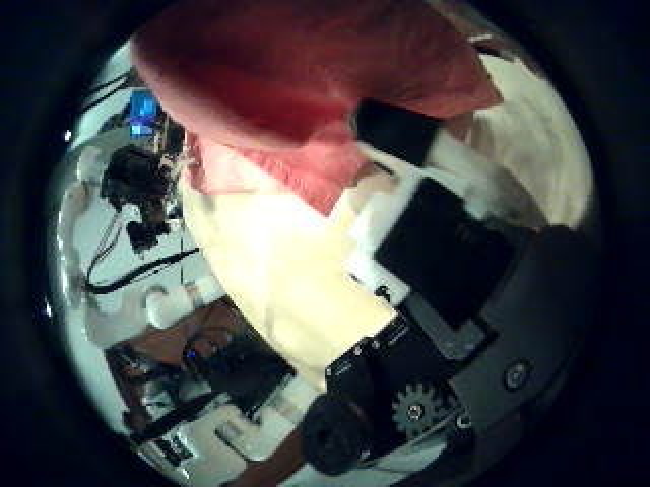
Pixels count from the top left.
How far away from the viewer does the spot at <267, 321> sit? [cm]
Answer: 31.3 centimeters
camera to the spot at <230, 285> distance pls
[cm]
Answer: 38.5 centimeters
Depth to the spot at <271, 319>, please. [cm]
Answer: 29.7 centimeters
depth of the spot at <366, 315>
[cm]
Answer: 15.9 centimeters
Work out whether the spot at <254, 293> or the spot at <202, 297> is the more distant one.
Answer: The spot at <202, 297>
